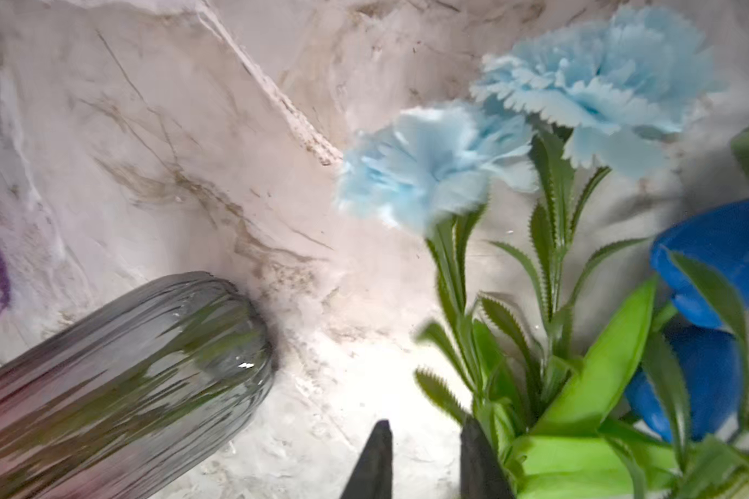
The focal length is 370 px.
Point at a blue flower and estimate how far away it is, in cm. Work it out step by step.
Pixel: (418, 172)
Edges: (339, 202), (528, 125)
Span in pixels = sqrt((528 - 339)^2 + (202 - 125)^2) = 204 px
Real span ≈ 6.8 cm
Depth = focal length * real span / span in pixels = 370 * 6.8 / 204 = 12.3 cm
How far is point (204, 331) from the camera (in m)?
0.20
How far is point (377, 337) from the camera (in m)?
0.21
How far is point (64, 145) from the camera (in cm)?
27.1
